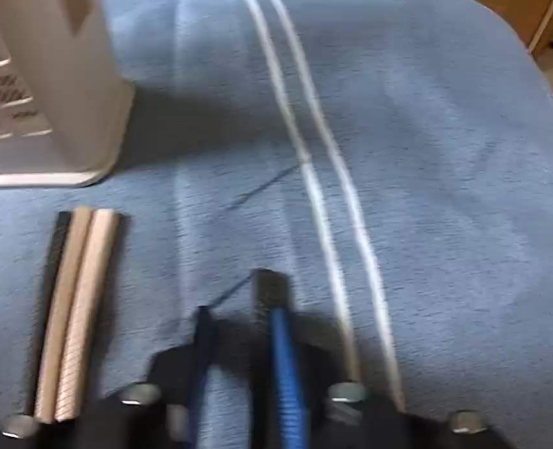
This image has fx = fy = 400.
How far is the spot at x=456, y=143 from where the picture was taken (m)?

0.169

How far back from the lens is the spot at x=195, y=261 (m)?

0.137

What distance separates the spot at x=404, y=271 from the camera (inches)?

5.5

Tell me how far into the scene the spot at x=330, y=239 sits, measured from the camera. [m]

0.144

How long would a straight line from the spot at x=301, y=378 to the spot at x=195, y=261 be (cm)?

6.5

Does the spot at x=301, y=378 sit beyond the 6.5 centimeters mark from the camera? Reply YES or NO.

YES

